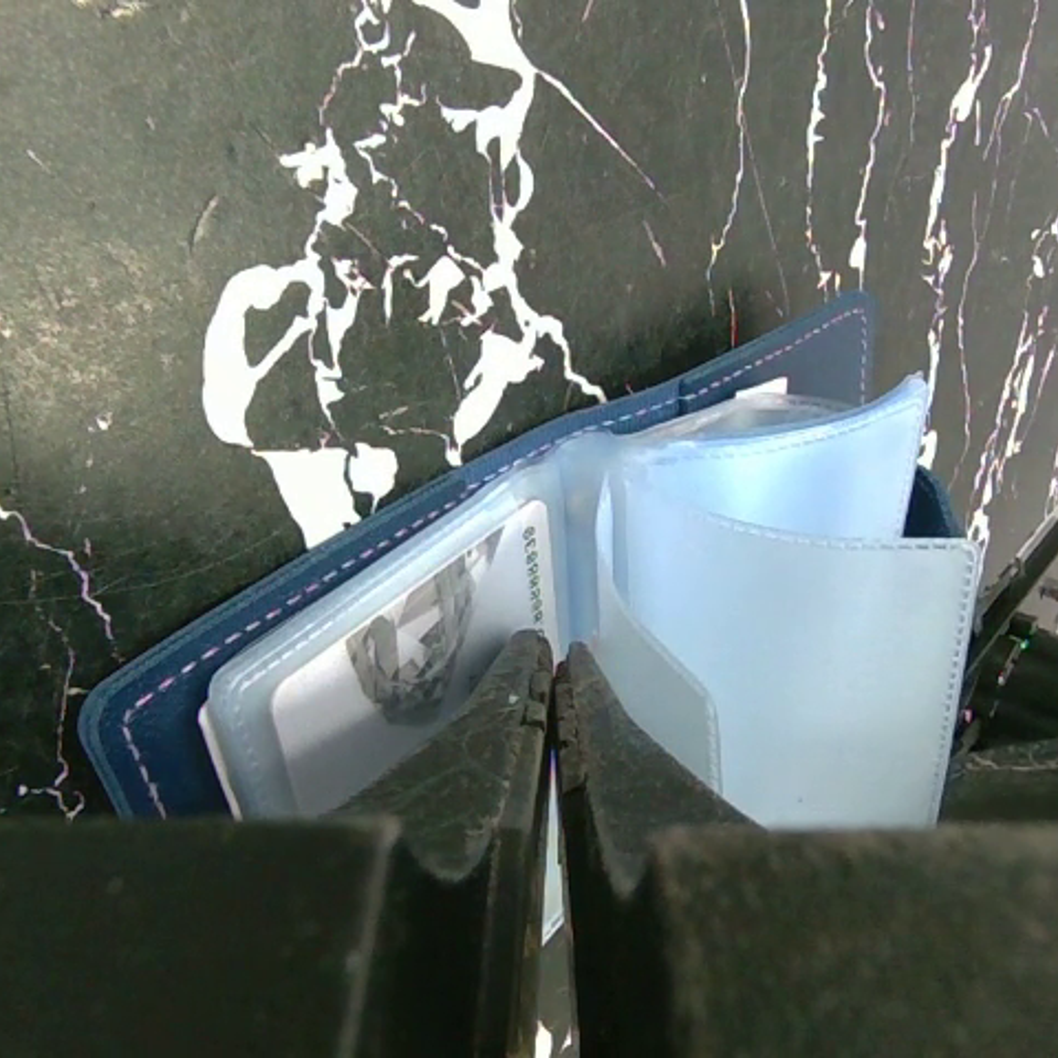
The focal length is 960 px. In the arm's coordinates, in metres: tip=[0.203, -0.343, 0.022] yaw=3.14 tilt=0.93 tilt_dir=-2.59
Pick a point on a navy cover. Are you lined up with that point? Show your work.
Navy cover: pixel (142, 730)
Where the gripper would land if lowered vertically: (505, 631)
Error right in the picture ~ -0.061 m
Error up in the picture ~ 0.018 m (measured in the arm's xy plane; from this camera angle, the point appears below the landing spot)
Picture right, in the arm's axes = (cos(yaw), sin(yaw)) = (cos(3.14), sin(3.14)) = (-1.000, 0.002)
Picture up, in the arm's axes = (-sin(yaw), cos(yaw)) = (-0.002, -1.000)
Move = error right * picture right + error up * picture up = -0.061 * (-1.000, 0.002) + 0.018 * (-0.002, -1.000) = (0.061, -0.018) m
New position = tip + move = (0.203, -0.343) + (0.061, -0.018) = (0.264, -0.361) m
Distance to move = sqrt(0.061**2 + (-0.018)**2) = 0.064 m
Lined up (within 0.02 m)? 0.064 >= 0.02, so no
